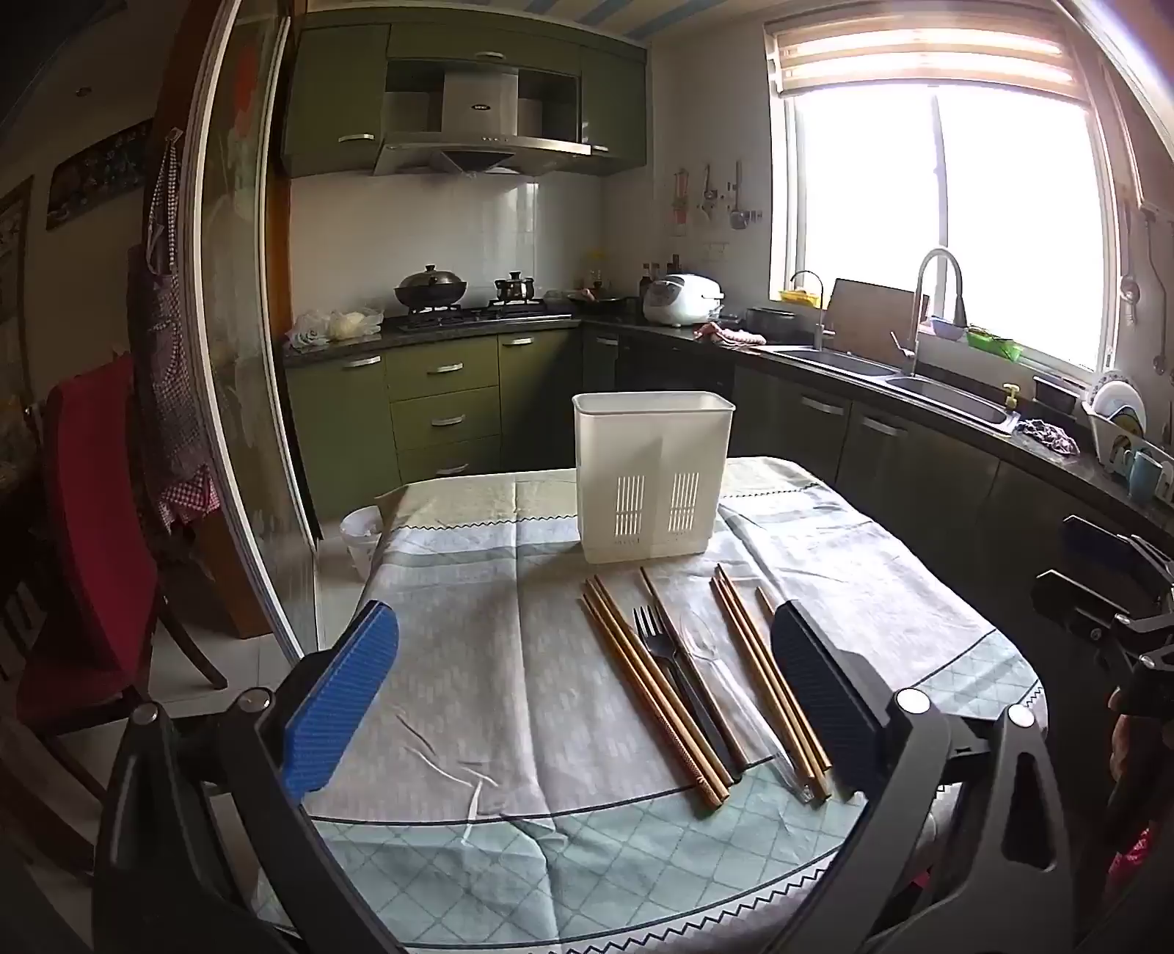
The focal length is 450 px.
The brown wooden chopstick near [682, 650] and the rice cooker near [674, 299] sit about 155 cm from each other.
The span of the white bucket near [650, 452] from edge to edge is 14 cm.
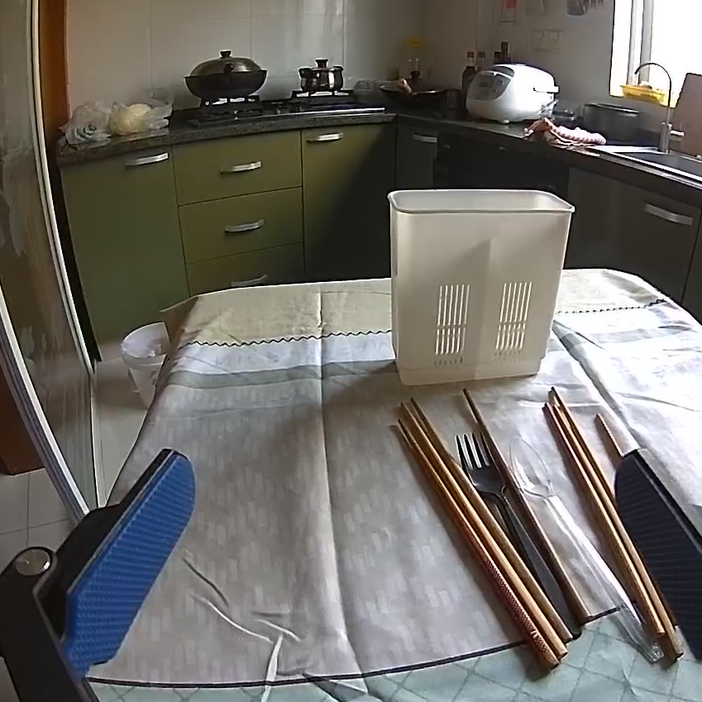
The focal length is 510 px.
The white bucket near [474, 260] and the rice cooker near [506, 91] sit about 142 cm from each other.
